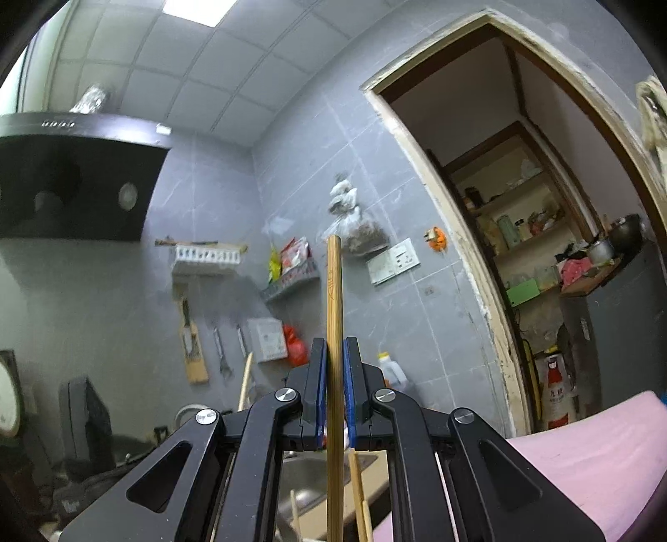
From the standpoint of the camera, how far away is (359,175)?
2.884 feet

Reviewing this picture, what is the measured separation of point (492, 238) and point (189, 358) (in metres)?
1.993

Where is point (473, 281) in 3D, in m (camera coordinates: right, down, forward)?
(0.392, 0.007, 0.629)

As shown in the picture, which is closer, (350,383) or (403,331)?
(350,383)

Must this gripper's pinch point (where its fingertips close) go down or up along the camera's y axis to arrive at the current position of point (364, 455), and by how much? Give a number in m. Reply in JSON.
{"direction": "down", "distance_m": 0.428}

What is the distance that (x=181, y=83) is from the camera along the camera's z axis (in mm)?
823

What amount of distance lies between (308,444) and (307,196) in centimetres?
106.8

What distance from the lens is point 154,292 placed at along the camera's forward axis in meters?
0.728

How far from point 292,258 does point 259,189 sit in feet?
1.962

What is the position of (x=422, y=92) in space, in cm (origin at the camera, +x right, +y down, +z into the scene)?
(54.3, -110.6, 115.8)

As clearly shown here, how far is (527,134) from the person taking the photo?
1280 mm

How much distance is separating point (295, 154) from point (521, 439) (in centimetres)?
132.0

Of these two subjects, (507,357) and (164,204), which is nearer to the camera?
(507,357)

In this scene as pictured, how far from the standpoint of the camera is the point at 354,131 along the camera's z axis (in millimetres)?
894

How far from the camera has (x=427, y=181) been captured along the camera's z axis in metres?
0.719

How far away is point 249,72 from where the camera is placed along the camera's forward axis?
0.922 metres

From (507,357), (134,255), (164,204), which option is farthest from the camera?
(164,204)

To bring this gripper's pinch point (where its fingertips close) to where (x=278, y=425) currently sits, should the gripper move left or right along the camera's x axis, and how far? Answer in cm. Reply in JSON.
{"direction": "left", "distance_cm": 1.7}

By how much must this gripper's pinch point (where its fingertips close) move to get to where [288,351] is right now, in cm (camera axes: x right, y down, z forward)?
(-16.4, 24.6, 82.9)

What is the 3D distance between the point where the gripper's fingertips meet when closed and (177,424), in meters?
0.634

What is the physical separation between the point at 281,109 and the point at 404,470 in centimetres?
157.0

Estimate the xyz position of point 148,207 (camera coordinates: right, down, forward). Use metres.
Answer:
(-0.560, -0.218, 0.619)

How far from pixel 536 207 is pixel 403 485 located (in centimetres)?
213.7

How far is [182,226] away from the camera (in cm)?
90.4

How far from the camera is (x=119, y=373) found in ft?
1.767

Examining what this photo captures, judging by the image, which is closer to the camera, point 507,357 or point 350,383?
point 350,383

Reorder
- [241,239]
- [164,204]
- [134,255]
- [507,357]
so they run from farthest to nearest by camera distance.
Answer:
[241,239]
[164,204]
[134,255]
[507,357]
